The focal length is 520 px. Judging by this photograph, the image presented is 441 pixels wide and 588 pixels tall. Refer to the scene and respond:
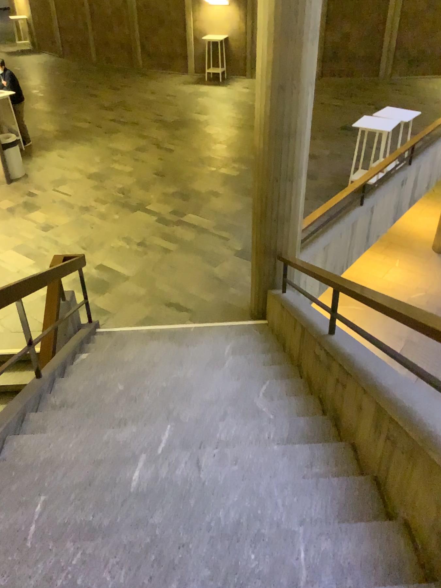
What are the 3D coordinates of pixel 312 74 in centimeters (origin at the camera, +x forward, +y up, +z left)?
(459, 195, -82)

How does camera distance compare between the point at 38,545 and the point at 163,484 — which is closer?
the point at 38,545

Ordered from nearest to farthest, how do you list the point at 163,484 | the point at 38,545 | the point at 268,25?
the point at 38,545, the point at 163,484, the point at 268,25

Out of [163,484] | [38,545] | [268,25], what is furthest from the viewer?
[268,25]

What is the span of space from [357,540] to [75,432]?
179 cm

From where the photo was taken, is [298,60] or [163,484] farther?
[298,60]

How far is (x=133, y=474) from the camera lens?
260cm

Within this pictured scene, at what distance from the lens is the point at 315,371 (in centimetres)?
360

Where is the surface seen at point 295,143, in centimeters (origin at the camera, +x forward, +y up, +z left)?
(477, 139, -69)

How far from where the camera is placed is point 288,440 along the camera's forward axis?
297 centimetres

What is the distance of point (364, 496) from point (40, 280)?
241cm

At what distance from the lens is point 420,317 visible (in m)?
2.10

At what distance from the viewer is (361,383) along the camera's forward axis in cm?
263

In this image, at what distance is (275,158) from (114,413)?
109 inches

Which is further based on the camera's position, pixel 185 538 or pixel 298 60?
pixel 298 60

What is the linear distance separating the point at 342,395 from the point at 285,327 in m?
1.63

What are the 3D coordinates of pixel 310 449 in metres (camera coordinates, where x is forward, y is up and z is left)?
(2.84, -0.84, -0.49)

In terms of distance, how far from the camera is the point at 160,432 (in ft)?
10.2

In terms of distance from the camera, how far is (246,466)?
2657 mm

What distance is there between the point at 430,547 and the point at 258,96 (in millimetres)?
3927

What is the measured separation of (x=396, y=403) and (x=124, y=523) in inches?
49.3

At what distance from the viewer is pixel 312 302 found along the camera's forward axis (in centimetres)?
422

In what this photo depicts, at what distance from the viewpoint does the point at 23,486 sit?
99.7 inches
